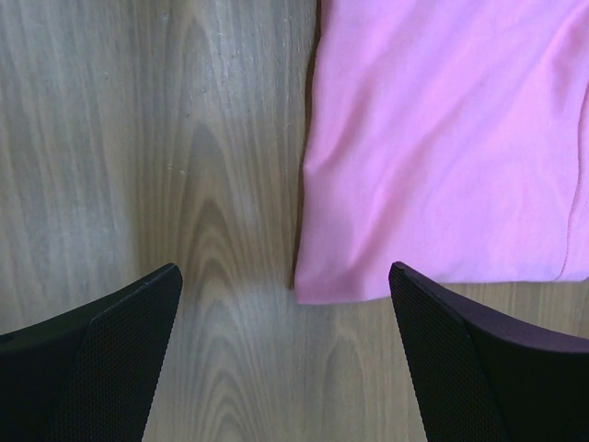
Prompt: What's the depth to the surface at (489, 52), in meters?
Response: 0.191 m

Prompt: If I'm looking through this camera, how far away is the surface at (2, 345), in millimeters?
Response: 72 mm

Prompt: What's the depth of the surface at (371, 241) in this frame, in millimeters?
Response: 184 mm

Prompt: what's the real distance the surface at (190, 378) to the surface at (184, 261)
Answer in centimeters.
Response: 6.2 cm

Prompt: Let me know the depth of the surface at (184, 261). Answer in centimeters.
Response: 17.5 cm

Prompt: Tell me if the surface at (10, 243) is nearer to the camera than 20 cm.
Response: yes

